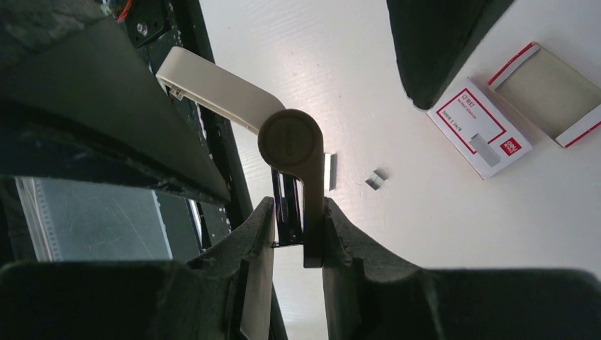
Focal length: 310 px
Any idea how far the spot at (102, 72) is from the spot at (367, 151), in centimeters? 23.7 cm.
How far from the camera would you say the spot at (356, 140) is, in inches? 11.1 in.
